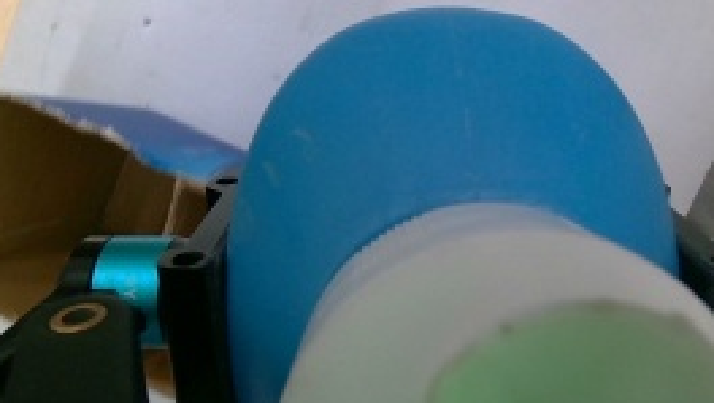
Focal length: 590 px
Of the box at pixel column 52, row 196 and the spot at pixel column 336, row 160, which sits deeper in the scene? the box at pixel column 52, row 196
